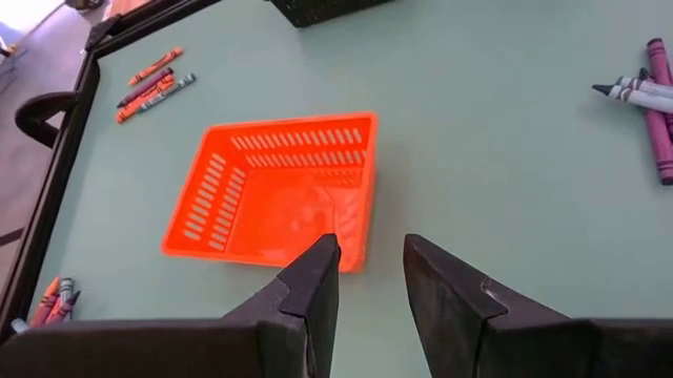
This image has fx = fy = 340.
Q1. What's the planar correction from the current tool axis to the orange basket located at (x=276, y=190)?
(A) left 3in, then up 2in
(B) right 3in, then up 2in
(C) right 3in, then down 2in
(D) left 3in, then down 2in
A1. (D)

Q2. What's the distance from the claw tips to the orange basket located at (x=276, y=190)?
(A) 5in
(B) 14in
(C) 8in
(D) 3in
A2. (C)

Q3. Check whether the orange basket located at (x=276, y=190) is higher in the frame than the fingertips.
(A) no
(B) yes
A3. (B)

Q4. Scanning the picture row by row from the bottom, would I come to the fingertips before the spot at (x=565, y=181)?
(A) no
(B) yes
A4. (B)

